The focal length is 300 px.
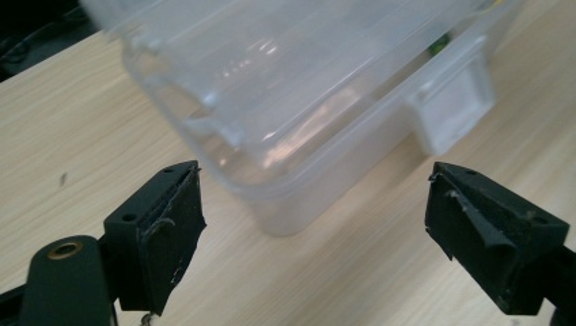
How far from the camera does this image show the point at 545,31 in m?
0.324

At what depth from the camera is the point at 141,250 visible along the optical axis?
65 mm

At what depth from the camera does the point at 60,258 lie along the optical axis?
2.38 inches

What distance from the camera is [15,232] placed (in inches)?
10.80

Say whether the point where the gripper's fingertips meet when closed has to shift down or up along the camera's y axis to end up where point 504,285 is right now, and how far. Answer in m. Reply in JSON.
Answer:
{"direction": "down", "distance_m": 0.021}

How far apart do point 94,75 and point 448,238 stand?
434mm

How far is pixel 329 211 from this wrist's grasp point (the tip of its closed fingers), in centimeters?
14.4

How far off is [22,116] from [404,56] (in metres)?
0.456

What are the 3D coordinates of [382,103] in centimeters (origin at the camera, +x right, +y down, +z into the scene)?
(5.7, -3.6, 17.9)

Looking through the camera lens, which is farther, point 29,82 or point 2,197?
point 29,82

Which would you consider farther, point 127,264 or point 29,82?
point 29,82

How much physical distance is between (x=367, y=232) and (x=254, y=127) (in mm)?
151

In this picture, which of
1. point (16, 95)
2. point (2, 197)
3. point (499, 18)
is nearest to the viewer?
point (499, 18)

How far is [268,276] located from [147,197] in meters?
0.177

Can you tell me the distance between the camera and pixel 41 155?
1.042ft

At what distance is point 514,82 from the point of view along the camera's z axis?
29.5 centimetres

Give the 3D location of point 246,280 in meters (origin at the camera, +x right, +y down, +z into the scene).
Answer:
(-0.033, 0.092, 0.230)

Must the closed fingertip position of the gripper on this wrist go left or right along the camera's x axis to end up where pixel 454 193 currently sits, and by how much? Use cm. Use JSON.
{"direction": "right", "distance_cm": 3.7}

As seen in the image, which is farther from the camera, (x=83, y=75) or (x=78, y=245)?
(x=83, y=75)

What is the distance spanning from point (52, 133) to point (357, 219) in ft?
1.136

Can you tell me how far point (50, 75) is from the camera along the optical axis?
0.385m

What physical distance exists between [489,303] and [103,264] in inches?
9.45

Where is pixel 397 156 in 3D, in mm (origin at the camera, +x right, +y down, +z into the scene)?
(100, -6, 269)

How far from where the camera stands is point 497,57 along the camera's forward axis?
0.314 m

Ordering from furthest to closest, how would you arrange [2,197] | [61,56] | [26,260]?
[61,56], [2,197], [26,260]

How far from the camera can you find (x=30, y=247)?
10.41 inches

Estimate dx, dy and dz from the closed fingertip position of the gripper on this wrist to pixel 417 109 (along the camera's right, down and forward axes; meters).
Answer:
(0.073, -0.042, 0.073)
